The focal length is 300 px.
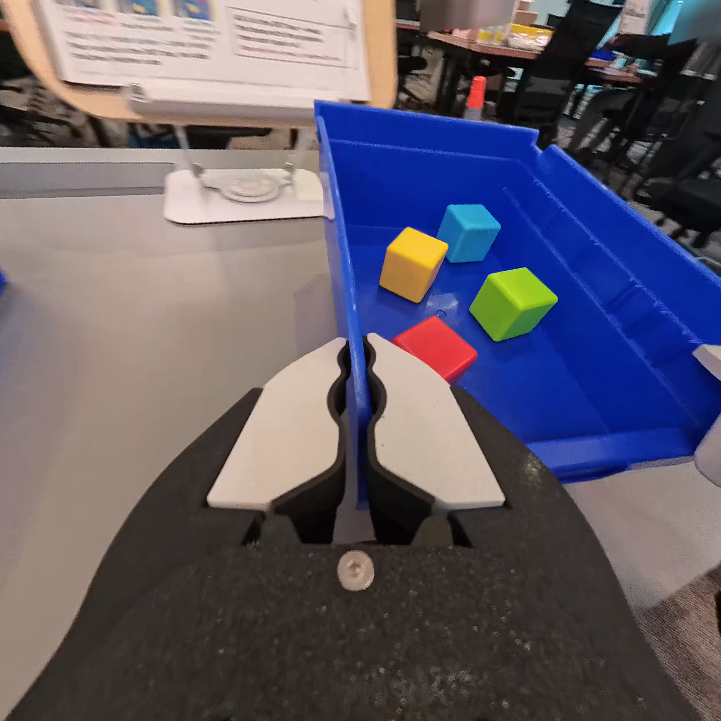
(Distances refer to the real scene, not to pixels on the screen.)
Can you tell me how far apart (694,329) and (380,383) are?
204mm

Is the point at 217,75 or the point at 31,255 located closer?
the point at 217,75

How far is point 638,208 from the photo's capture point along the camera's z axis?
8.264 feet

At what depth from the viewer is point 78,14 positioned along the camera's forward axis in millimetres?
248

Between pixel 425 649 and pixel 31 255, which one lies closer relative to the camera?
pixel 425 649

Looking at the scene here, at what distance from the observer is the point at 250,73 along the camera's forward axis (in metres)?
0.30

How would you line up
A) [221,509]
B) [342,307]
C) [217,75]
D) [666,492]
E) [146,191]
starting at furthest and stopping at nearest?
[146,191] > [217,75] > [666,492] > [342,307] > [221,509]

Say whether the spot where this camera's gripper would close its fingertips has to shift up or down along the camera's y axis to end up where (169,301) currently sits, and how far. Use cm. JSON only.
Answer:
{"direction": "up", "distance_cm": 4.8}

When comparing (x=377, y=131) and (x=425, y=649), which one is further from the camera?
(x=377, y=131)

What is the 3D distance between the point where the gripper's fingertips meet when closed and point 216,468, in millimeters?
87

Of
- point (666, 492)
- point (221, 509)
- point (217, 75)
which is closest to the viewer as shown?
point (221, 509)

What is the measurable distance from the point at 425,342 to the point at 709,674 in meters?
1.20

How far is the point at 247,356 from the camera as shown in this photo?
262 millimetres

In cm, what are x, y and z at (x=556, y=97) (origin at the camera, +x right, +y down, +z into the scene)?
(150.1, -201.6, 231.8)

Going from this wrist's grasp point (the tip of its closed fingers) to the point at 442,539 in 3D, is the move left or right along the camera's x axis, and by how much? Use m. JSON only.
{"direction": "right", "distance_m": 0.017}

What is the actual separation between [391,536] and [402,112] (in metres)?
0.32

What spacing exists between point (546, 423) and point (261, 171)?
54.1 cm

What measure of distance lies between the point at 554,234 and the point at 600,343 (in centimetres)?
10.7

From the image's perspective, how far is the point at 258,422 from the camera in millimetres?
82

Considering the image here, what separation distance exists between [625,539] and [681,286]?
0.539ft

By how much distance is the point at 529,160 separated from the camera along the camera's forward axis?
0.29 metres

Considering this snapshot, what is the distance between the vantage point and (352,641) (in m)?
0.04

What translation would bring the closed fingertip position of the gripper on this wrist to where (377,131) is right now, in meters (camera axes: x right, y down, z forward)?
(0.016, -0.188, 0.119)

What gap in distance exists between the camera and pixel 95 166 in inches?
17.98

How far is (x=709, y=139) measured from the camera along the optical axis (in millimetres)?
1348

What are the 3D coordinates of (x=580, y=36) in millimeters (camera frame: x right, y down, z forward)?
(1441, -2121, 1983)

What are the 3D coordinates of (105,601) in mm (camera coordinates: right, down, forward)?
(-41, 39, 49)
